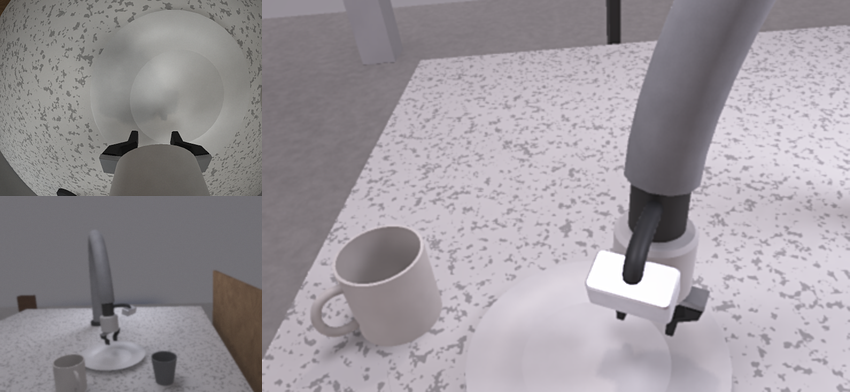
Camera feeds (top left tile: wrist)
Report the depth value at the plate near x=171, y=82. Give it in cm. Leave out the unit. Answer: 15.1
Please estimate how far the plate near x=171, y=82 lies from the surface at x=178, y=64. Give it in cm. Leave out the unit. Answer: 2.6
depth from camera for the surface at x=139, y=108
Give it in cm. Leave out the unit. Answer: 16.5
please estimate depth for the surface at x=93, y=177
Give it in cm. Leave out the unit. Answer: 22.5
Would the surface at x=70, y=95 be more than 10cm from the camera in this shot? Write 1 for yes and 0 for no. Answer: 1
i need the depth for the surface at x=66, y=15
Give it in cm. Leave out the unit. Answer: 14.4
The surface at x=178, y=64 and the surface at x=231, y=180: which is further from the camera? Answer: surface at x=231, y=180
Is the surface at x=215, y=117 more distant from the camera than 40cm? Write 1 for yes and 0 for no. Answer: 0
